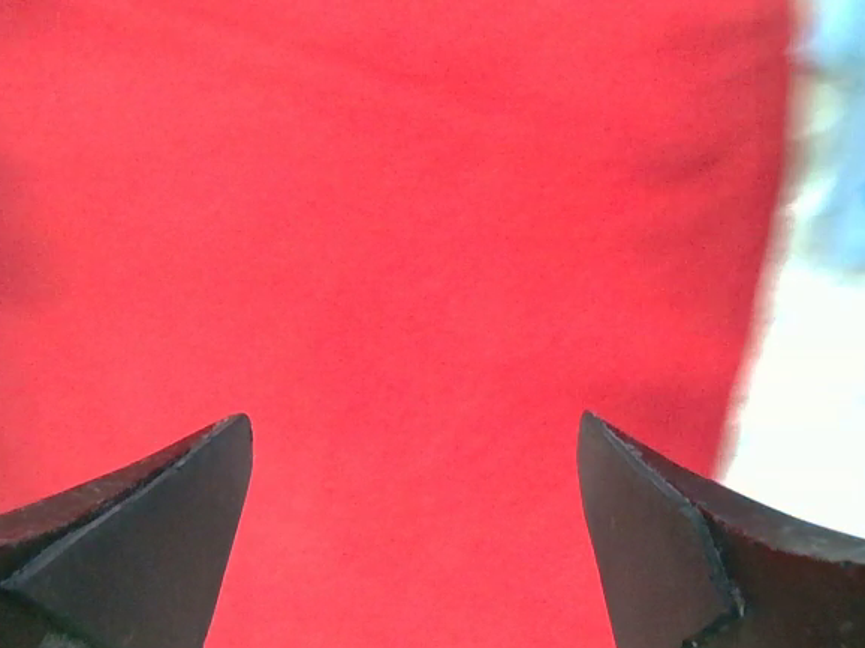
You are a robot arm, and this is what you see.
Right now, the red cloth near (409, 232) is 14 cm from the gripper tips.
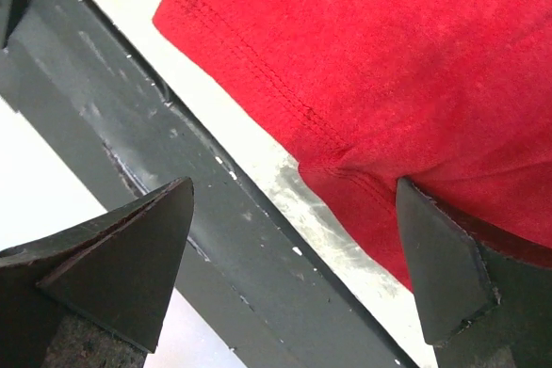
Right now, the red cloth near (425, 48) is 7 cm from the gripper tips.
